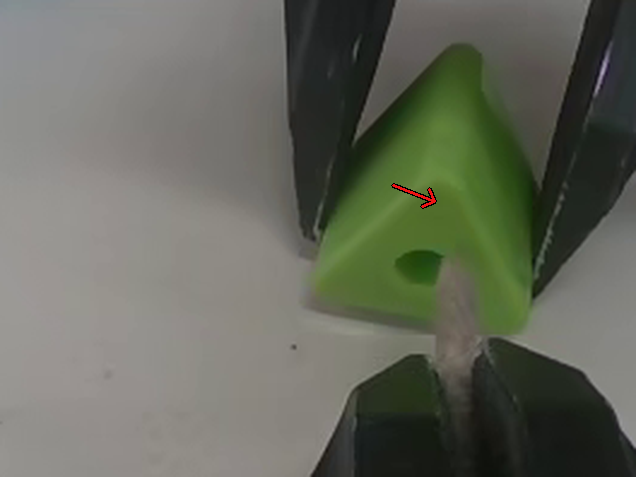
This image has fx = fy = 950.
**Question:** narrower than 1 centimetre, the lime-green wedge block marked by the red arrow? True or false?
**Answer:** False.

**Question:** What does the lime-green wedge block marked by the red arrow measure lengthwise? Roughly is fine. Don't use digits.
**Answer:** Four centimetres.

